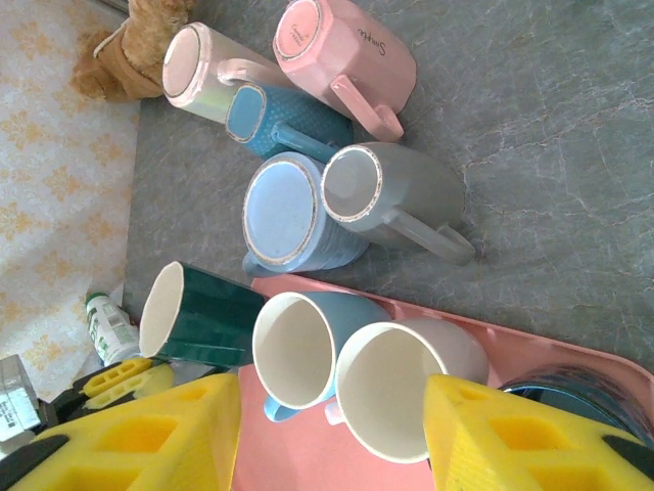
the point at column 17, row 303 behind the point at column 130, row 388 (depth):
32 centimetres
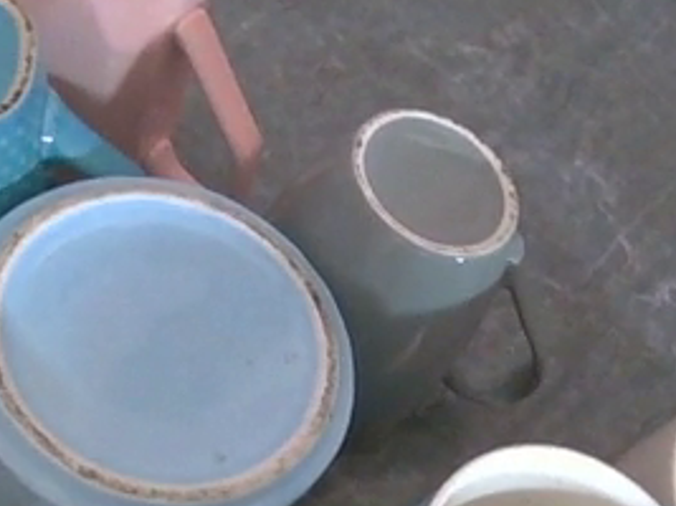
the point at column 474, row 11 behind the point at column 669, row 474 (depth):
27 centimetres
